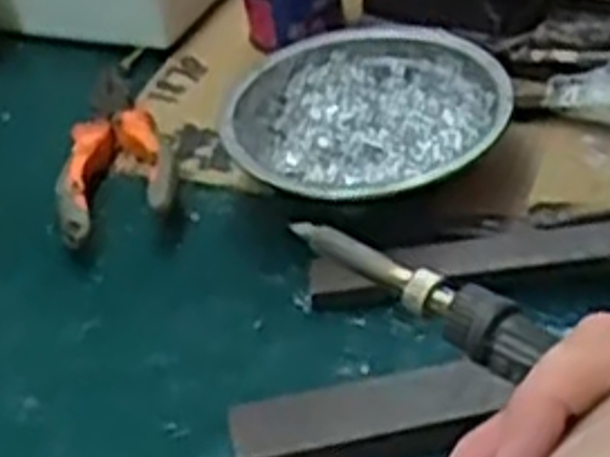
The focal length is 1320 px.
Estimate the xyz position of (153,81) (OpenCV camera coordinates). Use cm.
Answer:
(-7.8, -7.6, 69.2)

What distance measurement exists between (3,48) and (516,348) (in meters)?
0.470

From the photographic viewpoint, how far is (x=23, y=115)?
686 millimetres

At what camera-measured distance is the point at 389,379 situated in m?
0.492

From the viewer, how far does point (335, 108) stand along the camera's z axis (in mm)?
627

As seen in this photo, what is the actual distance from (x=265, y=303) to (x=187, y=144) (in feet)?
0.409

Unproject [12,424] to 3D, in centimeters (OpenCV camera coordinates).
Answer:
(-11.4, 7.7, 51.6)

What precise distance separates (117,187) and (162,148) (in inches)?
1.42

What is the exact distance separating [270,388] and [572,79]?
0.733ft

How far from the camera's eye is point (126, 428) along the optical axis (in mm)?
507

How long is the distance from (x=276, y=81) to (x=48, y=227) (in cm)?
12.6

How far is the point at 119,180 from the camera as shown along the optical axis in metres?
0.633

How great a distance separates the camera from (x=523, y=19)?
0.653 meters

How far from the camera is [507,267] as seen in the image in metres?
0.535

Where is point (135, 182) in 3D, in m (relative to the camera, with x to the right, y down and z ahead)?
(-0.079, -0.021, 0.623)

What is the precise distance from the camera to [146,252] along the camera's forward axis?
58.9 cm

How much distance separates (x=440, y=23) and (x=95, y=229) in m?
0.202

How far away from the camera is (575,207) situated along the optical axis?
0.585 meters
